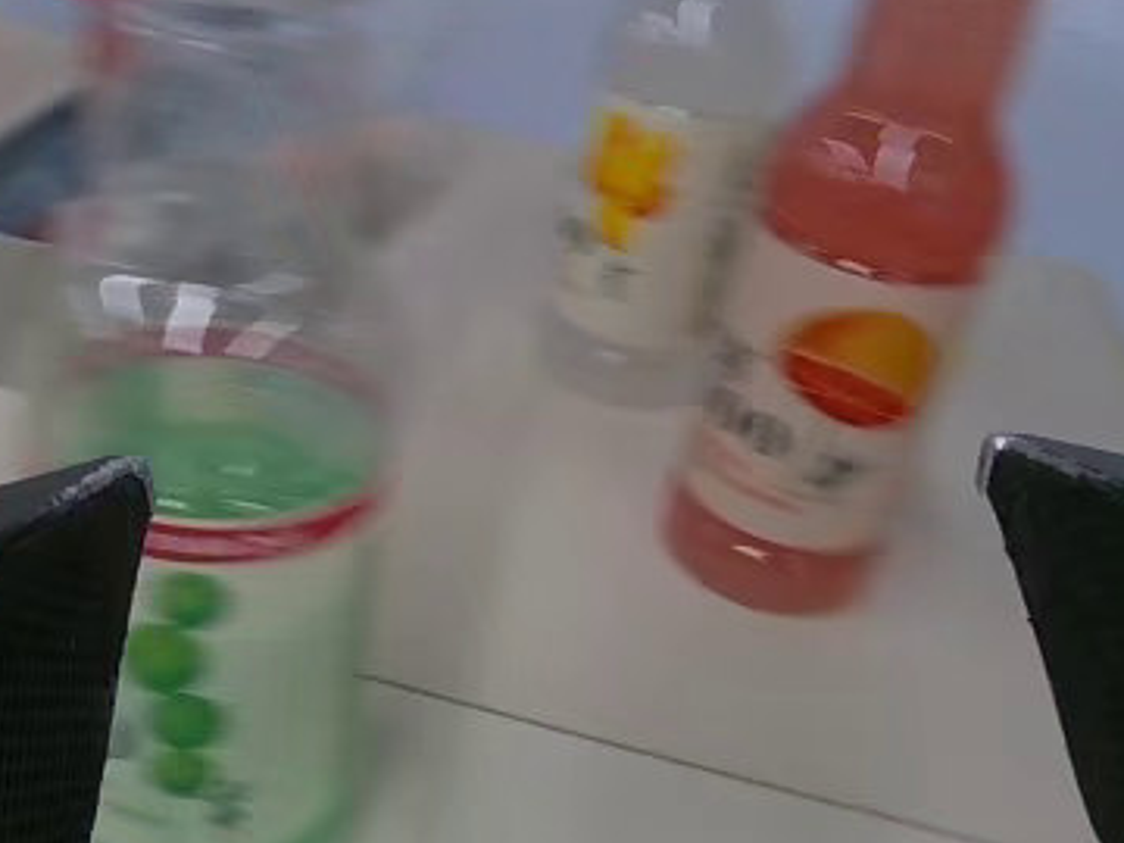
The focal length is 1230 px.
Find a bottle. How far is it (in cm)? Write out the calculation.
Position in the image: (878, 226)
Endpoints: (762, 188), (983, 276)
Apparent span = sqrt((983 - 762)^2 + (276 - 188)^2) = 238 px
True span: about 5.9 cm
Depth = focal length * true span / apparent span = 1230 * 5.9 / 238 = 30.5 cm
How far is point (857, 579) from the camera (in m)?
0.36
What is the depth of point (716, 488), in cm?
33.6
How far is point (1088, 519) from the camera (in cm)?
8.8
